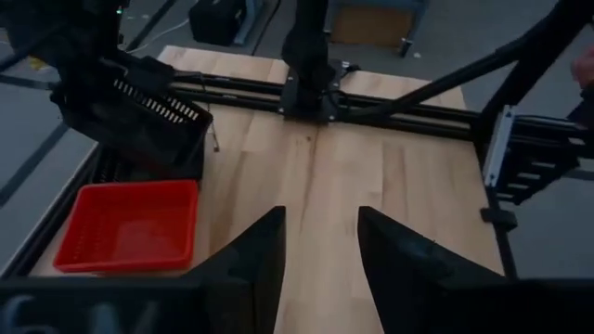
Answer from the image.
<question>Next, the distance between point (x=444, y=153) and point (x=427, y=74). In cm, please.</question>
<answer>Approx. 174.6 cm</answer>
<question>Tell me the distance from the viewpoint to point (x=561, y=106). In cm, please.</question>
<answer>Approx. 203.7 cm</answer>
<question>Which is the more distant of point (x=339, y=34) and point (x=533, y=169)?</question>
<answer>Point (x=339, y=34)</answer>
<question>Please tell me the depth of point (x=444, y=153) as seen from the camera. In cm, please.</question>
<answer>Approx. 61.7 cm</answer>
